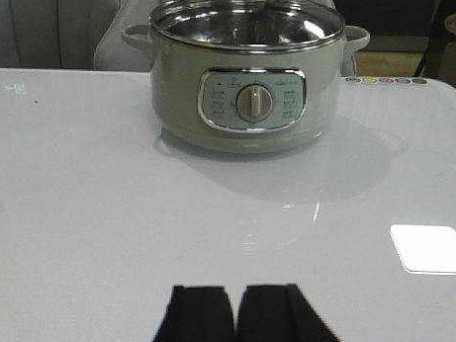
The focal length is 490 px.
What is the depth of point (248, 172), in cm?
57.9
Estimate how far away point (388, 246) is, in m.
0.466
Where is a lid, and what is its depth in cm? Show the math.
Pixel: (263, 21)
Edges: (154, 9), (344, 28)
Size in pixels = √((344 − 154)² + (28 − 9)²) = 191 px
Physical size ≈ 24.0 cm
Distance = focal length × physical size ÷ size in pixels = 490 × 24.0 ÷ 191 = 61.6 cm
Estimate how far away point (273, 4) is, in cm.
59.4
